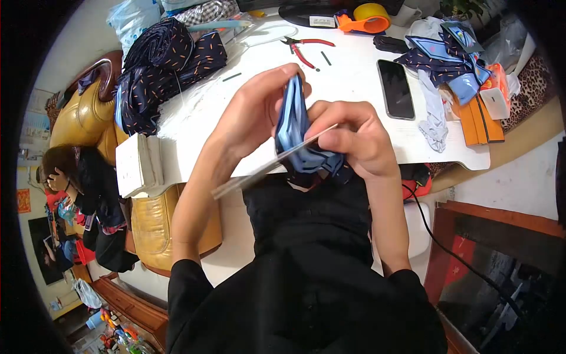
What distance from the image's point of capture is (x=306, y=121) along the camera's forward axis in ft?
0.537

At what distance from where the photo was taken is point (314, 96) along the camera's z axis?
36.3 cm

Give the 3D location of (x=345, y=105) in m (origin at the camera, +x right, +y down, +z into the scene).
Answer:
(0.049, -0.074, 0.158)

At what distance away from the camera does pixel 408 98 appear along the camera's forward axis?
34.0cm

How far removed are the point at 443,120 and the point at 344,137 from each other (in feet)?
1.280

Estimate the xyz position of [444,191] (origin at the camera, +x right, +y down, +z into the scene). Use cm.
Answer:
(103.6, 5.7, 92.6)

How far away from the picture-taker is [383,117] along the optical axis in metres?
0.354

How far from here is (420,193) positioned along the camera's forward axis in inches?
23.76

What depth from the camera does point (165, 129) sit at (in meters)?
0.372

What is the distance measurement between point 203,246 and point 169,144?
0.968 m

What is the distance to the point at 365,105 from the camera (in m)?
0.169

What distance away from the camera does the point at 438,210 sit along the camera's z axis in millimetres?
1013

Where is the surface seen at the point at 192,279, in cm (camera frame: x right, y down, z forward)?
(-16.2, 15.4, 22.5)

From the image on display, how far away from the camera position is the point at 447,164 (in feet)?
2.167
